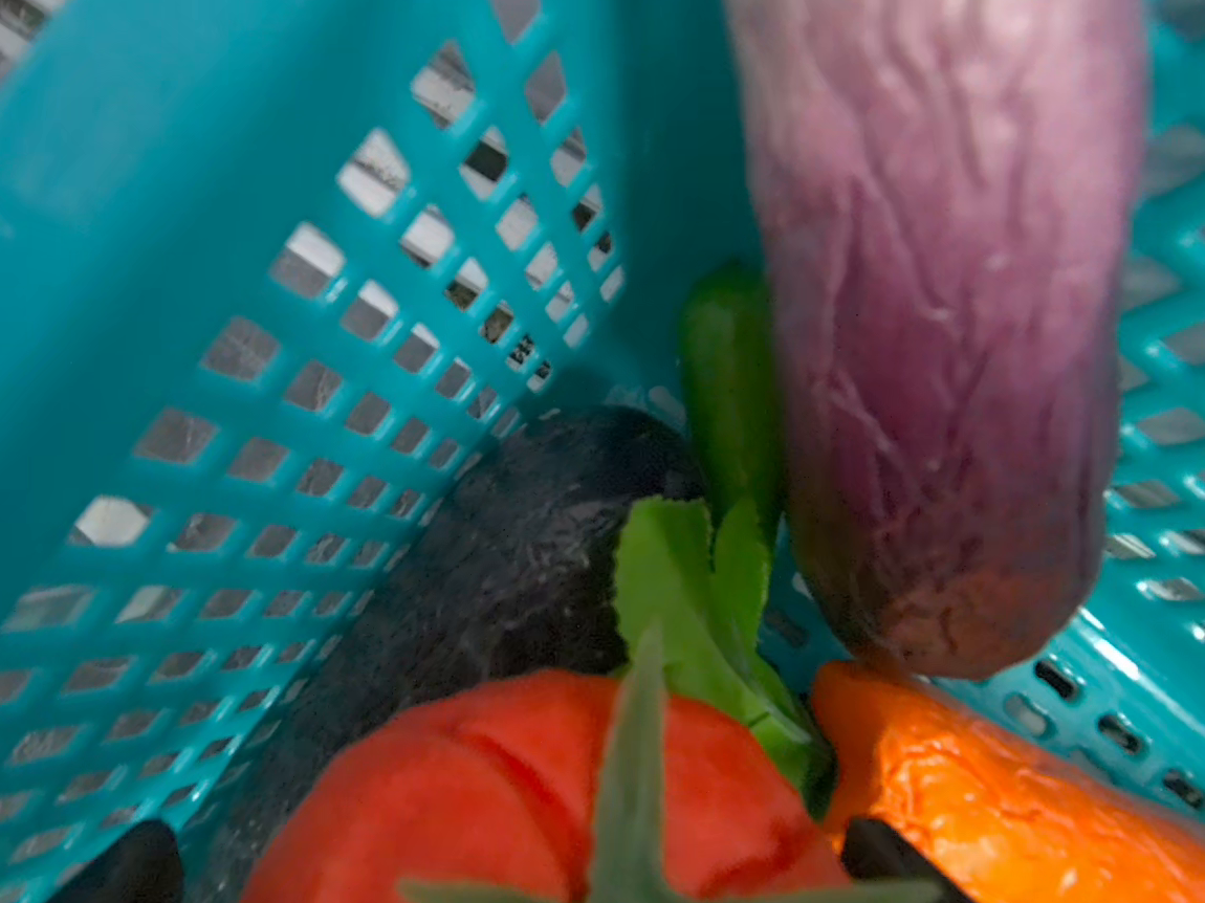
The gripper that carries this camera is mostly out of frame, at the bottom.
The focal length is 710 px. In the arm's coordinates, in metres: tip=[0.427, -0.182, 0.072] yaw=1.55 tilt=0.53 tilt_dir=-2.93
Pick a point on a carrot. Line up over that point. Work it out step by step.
Carrot: at (1069, 833)
Where the gripper would land: (499, 861)
Gap right in the picture ~ 0.085 m
Gap up in the picture ~ -0.004 m
Picture right, in the arm's axes = (cos(yaw), sin(yaw)) = (cos(1.55), sin(1.55)) = (0.021, 1.000)
Picture up, in the arm's axes = (-sin(yaw), cos(yaw)) = (-1.000, 0.021)
Move = gap right * picture right + gap up * picture up = 0.085 * (0.021, 1.000) + (-0.004) * (-1.000, 0.021) = (0.006, 0.085) m
Target = tip + move = (0.427, -0.182) + (0.006, 0.085) = (0.433, -0.097) m
Length of the move = sqrt(0.006**2 + 0.085**2) = 0.085 m
Lined up already (within 0.02 m)? 0.085 >= 0.02, so no
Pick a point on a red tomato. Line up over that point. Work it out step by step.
Red tomato: at (416, 833)
Where the gripper would land: (499, 861)
Gap right in the picture ~ -0.004 m
Gap up in the picture ~ 0.014 m
Picture right, in the arm's axes = (cos(yaw), sin(yaw)) = (cos(1.55), sin(1.55)) = (0.021, 1.000)
Picture up, in the arm's axes = (-sin(yaw), cos(yaw)) = (-1.000, 0.021)
Move = gap right * picture right + gap up * picture up = -0.004 * (0.021, 1.000) + 0.014 * (-1.000, 0.021) = (-0.014, -0.004) m
Target = tip + move = (0.427, -0.182) + (-0.014, -0.004) = (0.413, -0.186) m
Length of the move = sqrt((-0.014)**2 + (-0.004)**2) = 0.015 m
Lined up already (within 0.02 m)? 0.015 < 0.02, so yes
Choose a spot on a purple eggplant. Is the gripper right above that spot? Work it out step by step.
Purple eggplant: at (938, 288)
Where the gripper would land: (499, 861)
Gap right in the picture ~ 0.043 m
Gap up in the picture ~ 0.062 m
Picture right, in the arm's axes = (cos(yaw), sin(yaw)) = (cos(1.55), sin(1.55)) = (0.021, 1.000)
Picture up, in the arm's axes = (-sin(yaw), cos(yaw)) = (-1.000, 0.021)
Move = gap right * picture right + gap up * picture up = 0.043 * (0.021, 1.000) + 0.062 * (-1.000, 0.021) = (-0.061, 0.044) m
Target = tip + move = (0.427, -0.182) + (-0.061, 0.044) = (0.366, -0.138) m
Length of the move = sqrt((-0.061)**2 + 0.044**2) = 0.075 m
Lined up (within 0.02 m)? 0.075 >= 0.02, so no
